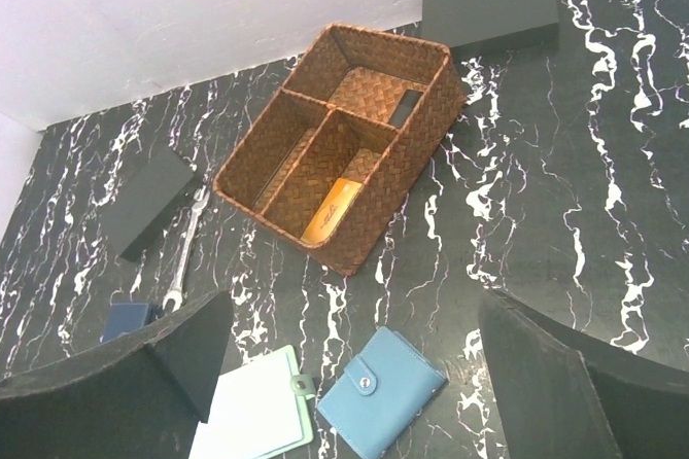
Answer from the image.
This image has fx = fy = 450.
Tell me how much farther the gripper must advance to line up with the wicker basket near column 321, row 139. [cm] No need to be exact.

Approximately 33 centimeters.

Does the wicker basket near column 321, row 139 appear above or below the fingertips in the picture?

Above.

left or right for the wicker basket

Left.

